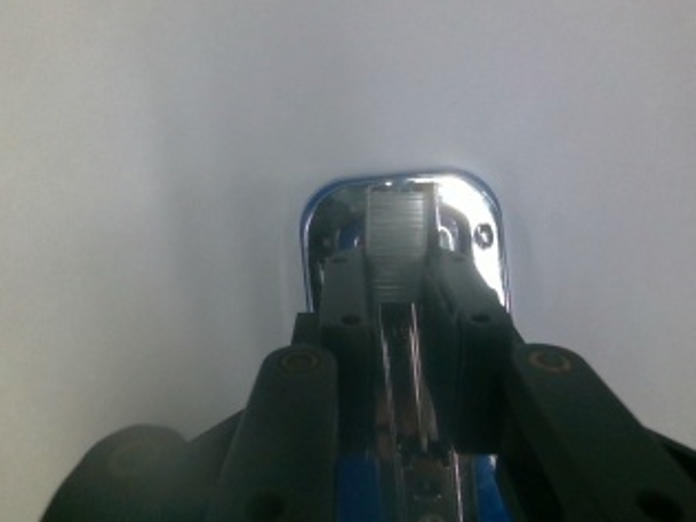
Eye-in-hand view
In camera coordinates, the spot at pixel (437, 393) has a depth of three inches.
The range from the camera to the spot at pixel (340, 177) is six inches.
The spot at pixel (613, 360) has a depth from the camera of five inches.
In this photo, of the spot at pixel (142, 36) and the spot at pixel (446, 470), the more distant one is the spot at pixel (142, 36).
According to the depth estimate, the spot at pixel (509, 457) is three inches from the camera.
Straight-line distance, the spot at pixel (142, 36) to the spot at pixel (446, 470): six inches.
